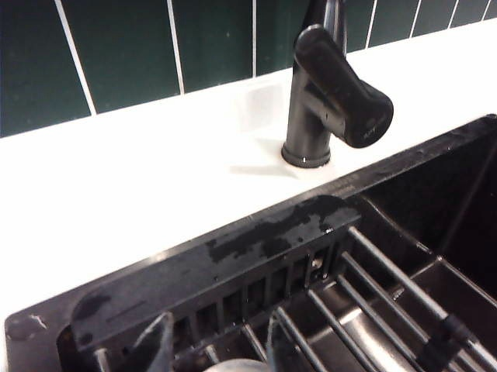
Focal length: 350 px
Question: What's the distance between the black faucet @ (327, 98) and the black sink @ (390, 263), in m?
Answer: Roughly 0.126 meters.

